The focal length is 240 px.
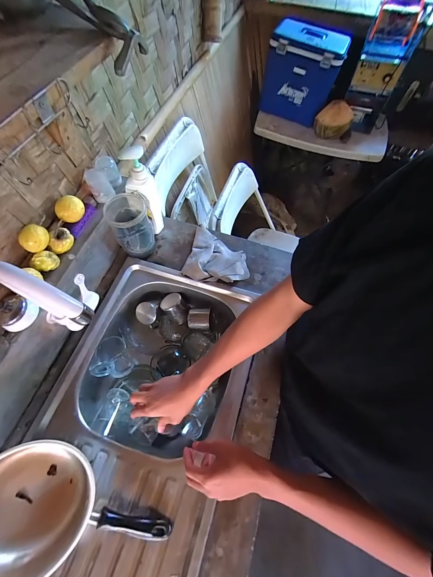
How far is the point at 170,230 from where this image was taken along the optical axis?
0.735 metres

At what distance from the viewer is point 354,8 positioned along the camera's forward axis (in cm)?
126.8

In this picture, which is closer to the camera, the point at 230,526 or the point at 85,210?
the point at 230,526

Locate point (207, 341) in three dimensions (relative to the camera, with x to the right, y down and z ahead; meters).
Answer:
(-0.024, 0.137, 0.625)

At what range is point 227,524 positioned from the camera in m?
0.443

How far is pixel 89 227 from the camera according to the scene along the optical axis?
23.27 inches

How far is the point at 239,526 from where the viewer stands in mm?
442

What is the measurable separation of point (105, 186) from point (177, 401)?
0.535 m

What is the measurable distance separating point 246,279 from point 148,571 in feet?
1.974

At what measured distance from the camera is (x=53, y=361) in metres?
0.567

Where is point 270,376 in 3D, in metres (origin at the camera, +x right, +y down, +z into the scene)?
(0.123, 0.202, 0.556)

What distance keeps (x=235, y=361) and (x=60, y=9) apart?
0.634 m

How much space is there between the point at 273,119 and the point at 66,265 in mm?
1449

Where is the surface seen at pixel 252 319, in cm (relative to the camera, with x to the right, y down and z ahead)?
(6.5, 5.6, 43.8)

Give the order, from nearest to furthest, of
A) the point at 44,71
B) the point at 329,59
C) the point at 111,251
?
the point at 44,71 < the point at 111,251 < the point at 329,59

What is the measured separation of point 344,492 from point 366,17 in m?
1.961

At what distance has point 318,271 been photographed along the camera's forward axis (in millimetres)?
330

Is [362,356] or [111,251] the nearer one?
[362,356]

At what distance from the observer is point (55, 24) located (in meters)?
0.390

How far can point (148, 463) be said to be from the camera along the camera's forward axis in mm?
486

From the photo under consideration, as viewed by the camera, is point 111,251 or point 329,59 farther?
point 329,59

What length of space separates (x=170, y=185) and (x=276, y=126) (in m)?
0.916

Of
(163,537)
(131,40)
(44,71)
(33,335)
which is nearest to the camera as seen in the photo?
(44,71)
